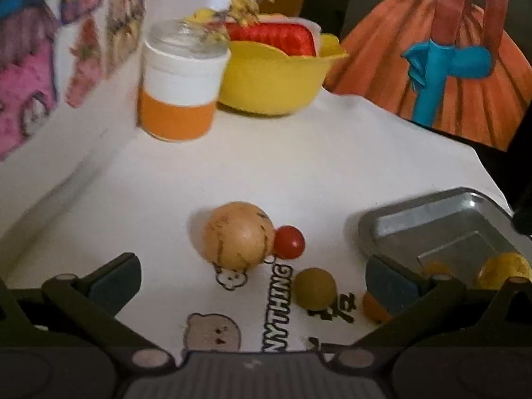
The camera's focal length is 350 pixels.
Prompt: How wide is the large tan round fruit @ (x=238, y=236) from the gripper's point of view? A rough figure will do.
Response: 5 centimetres

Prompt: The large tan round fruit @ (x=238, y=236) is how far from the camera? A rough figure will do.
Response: 21 centimetres

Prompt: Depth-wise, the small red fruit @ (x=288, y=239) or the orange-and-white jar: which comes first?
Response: the small red fruit

